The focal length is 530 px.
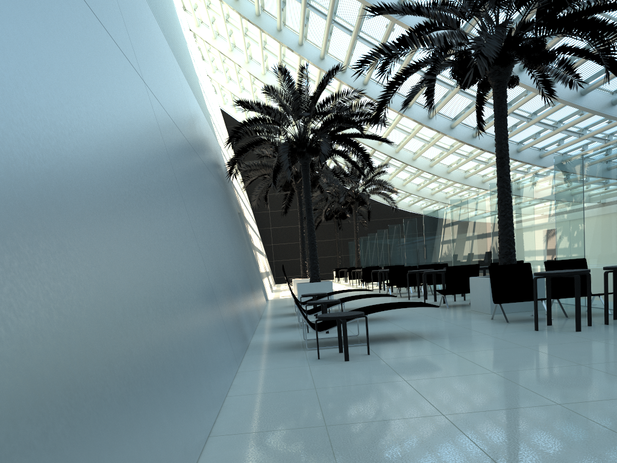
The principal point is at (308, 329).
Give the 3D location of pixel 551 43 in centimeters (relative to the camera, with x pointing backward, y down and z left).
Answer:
(-1307, -710, -603)

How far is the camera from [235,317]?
24.1 feet

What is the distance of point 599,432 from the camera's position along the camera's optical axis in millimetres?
3066

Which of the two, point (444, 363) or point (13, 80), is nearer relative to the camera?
point (13, 80)

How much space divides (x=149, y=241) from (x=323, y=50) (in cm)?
1867

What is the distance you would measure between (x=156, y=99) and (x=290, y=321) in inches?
219

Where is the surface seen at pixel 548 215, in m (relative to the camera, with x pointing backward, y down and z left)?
(-10.39, -2.25, -4.75)

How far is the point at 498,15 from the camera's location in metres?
9.16

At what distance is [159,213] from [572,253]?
7.72 metres

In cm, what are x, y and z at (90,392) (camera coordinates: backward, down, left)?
(-195, 23, 81)

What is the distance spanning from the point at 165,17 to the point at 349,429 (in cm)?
1187

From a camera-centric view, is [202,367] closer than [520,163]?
Yes

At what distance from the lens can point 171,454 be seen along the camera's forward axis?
2665 mm

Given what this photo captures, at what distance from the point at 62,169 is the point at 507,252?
28.6 ft

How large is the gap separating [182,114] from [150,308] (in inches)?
262

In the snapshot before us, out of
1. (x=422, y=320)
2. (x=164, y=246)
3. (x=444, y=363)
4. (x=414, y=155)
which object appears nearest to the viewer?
(x=164, y=246)

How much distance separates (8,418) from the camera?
1.40m

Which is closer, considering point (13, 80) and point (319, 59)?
point (13, 80)

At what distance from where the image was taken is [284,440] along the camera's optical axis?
11.1 feet

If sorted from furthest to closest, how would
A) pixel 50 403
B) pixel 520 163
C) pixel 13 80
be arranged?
pixel 520 163, pixel 13 80, pixel 50 403

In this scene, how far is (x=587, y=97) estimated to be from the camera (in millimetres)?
14949

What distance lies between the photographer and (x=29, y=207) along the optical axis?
1.93 meters

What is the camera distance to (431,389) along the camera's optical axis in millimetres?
4389
